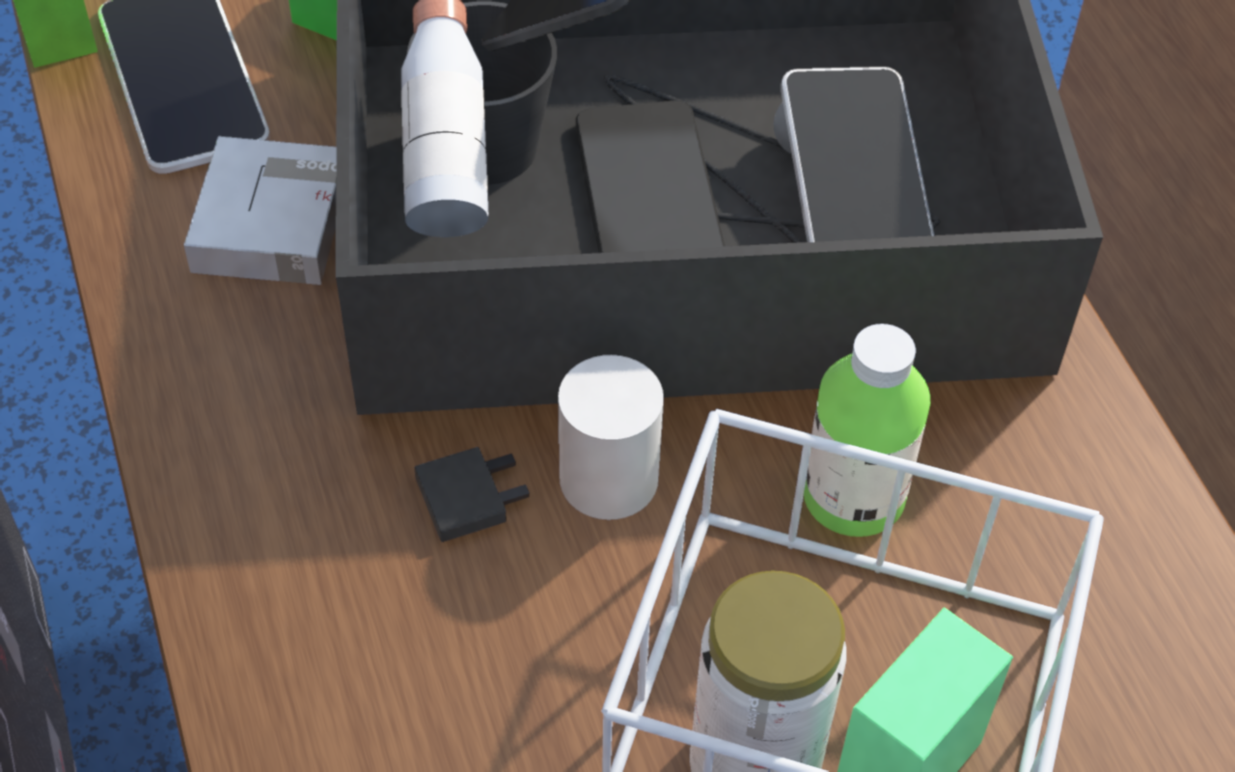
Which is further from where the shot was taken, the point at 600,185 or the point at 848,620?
the point at 600,185

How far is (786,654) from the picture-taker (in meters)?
0.845

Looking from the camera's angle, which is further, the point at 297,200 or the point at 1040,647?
the point at 297,200

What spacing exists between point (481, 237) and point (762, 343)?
20.0cm

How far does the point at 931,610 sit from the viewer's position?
101.9cm

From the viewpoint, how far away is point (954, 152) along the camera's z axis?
1.210 meters

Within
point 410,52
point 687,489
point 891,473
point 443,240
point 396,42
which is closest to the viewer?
point 687,489

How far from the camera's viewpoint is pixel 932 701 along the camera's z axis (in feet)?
2.906

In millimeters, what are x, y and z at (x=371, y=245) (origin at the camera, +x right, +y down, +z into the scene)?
(-147, -84, 1156)

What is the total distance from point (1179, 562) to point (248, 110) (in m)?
0.623

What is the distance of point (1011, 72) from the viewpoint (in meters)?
1.145

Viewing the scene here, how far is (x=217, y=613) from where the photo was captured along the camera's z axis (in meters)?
1.010

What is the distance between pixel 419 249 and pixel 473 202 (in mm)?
116

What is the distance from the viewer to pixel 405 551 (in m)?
1.035

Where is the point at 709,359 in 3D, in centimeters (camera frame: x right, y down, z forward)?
(5.1, -1.5, 107.1)

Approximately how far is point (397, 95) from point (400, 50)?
40 mm

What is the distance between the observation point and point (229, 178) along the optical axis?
1158mm
